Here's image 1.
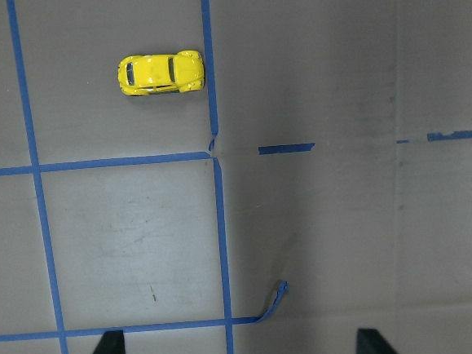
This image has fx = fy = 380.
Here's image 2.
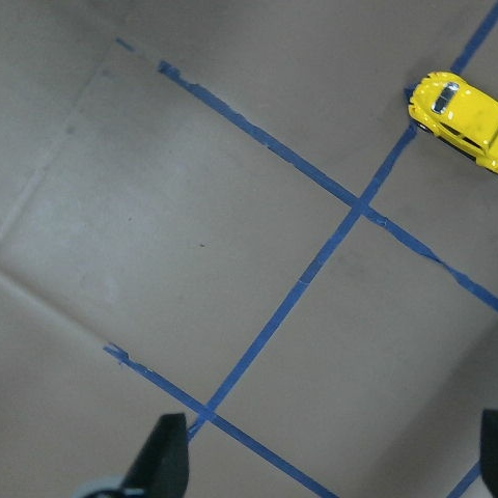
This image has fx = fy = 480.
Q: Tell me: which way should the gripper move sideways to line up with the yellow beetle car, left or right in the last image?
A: right
